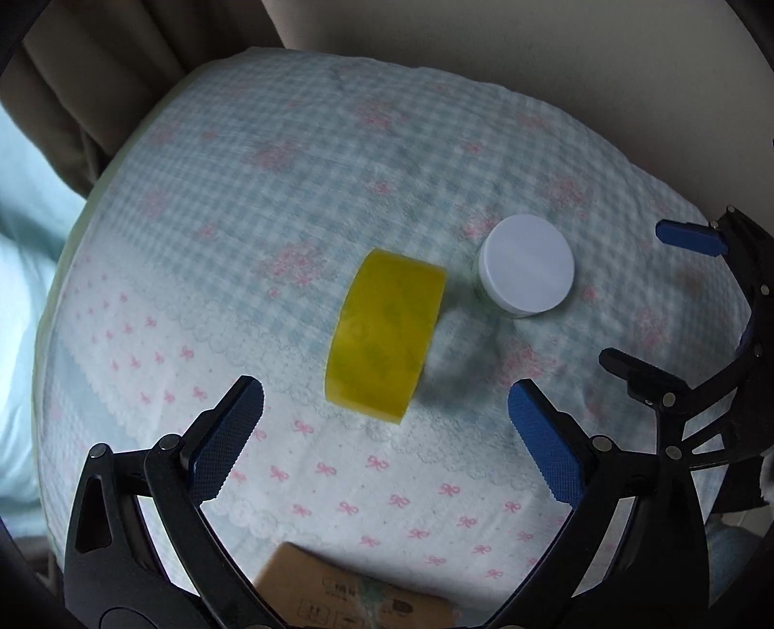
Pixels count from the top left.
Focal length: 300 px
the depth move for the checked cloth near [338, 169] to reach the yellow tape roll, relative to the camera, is closer
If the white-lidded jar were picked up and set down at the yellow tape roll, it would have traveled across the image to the left.
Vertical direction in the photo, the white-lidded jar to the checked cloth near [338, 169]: up.
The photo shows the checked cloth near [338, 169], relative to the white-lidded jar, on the left.
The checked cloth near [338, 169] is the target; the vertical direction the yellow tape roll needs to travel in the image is up.
